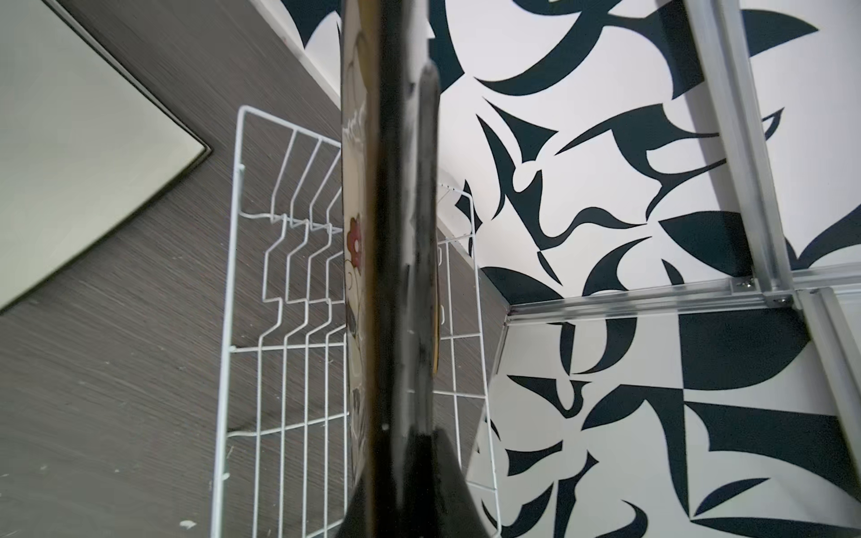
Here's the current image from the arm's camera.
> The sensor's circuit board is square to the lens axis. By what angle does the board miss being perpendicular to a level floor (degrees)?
44
